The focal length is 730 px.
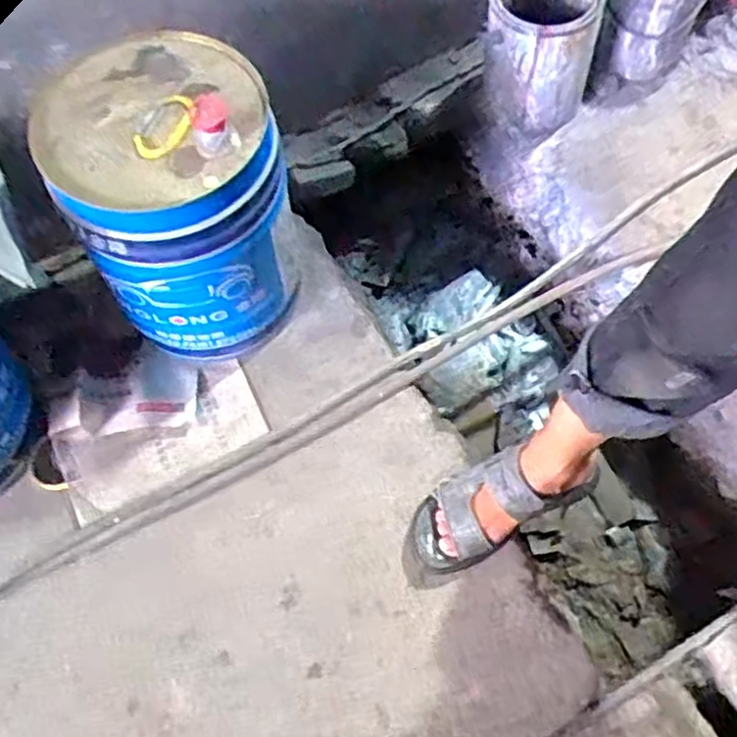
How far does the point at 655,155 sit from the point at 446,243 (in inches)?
15.84

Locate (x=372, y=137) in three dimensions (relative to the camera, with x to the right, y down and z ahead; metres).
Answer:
(0.008, -0.394, 1.249)

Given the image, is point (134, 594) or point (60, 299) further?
point (60, 299)

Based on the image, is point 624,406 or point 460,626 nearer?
point 624,406

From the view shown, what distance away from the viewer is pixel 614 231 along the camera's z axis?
1.11 meters

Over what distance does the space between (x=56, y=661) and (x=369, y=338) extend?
583mm

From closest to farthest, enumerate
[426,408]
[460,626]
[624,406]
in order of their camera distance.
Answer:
[624,406] < [460,626] < [426,408]

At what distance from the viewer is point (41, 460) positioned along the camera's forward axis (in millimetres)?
979

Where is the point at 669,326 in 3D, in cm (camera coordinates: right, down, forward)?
(23.6, -3.3, 57.5)

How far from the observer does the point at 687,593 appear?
1.09 meters

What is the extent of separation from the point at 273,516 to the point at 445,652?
0.27 m

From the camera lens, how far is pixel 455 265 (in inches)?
56.16

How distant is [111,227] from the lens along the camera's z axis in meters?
0.78

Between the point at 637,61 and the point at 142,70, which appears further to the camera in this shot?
the point at 637,61

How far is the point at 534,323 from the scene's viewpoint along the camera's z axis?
126.0 cm

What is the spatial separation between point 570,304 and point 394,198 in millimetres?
367

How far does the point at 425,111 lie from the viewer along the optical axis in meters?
1.26

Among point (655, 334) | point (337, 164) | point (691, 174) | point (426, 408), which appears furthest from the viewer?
point (337, 164)

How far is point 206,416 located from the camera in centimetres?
102.7

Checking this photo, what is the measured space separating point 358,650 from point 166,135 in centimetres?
62.3

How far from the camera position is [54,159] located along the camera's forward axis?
0.79m

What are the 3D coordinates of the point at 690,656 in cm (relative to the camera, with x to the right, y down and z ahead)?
(38.4, 34.3, 87.3)

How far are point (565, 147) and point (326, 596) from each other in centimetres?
80.6
